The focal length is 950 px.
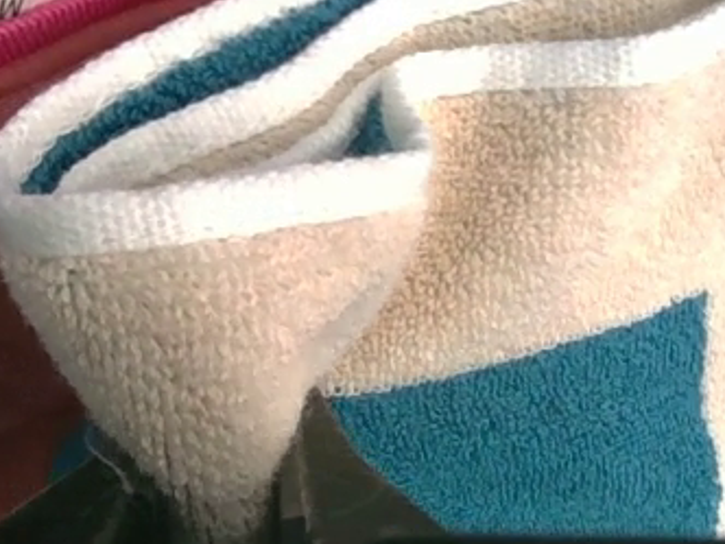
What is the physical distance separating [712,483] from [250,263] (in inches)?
4.66

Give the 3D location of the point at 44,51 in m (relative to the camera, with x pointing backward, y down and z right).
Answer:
(-0.124, -0.030, -0.043)

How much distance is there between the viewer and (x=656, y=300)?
158 mm

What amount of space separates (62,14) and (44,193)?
0.137ft

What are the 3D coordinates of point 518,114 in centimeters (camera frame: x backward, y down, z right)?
(-13.1, -2.1, 2.1)

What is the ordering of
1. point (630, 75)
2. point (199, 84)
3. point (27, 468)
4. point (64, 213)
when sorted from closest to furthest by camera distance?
point (64, 213) < point (199, 84) < point (630, 75) < point (27, 468)

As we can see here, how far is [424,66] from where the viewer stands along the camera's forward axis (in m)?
0.123

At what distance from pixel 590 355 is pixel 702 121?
39 mm

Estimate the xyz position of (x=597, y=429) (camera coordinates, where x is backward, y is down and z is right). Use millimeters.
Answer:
(-157, 26, 38)

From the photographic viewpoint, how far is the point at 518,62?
129 millimetres

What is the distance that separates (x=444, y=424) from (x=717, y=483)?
2.44 inches

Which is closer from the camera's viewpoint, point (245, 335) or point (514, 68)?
point (245, 335)

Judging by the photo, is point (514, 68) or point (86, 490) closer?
point (86, 490)

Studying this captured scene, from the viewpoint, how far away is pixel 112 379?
0.095 meters

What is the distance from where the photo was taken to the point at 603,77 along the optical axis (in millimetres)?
132

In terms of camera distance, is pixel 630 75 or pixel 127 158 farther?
pixel 630 75

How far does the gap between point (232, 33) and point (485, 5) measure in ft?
0.120

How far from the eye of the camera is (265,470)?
0.103 meters

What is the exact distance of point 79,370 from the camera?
0.314ft

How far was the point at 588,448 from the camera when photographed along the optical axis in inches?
6.18

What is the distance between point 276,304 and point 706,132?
82 mm

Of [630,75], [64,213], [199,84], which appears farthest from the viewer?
[630,75]

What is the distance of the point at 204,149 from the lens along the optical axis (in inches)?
4.22
